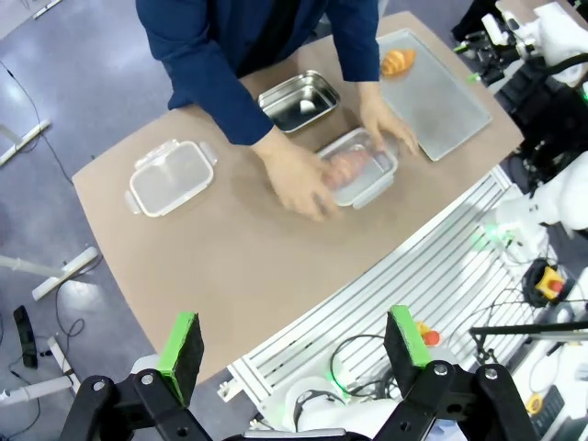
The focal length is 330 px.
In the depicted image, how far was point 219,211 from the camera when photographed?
2.396ft

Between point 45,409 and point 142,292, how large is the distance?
1483 millimetres

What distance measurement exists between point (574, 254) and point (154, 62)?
316.5 centimetres

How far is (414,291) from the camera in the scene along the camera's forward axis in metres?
0.859

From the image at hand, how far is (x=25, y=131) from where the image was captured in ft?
5.352

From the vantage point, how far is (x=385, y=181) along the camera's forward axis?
76.0cm

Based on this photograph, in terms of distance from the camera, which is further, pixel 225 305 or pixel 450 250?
pixel 450 250

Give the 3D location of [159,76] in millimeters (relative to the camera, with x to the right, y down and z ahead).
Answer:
(-831, -920, 1808)

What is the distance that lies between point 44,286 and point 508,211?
2105 mm

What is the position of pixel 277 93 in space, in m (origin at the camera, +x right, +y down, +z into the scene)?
(-0.042, -0.327, 0.782)

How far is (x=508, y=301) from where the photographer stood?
0.873 meters

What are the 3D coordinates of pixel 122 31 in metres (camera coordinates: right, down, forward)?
(-1.231, -1.394, 1.891)

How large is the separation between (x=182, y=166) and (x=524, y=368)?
1123 mm

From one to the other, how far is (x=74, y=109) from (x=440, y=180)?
2.076m

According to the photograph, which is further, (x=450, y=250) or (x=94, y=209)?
(x=450, y=250)

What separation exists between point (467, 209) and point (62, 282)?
1.889 m

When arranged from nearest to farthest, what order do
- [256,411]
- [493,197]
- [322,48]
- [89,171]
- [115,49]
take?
[89,171] → [322,48] → [493,197] → [256,411] → [115,49]

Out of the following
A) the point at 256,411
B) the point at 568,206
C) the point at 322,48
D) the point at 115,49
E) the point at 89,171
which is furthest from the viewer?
the point at 115,49

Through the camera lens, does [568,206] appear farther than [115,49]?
No

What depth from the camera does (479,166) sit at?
821 millimetres

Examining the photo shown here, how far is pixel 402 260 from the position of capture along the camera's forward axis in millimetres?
876

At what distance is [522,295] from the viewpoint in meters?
0.882

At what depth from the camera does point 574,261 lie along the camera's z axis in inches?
69.30
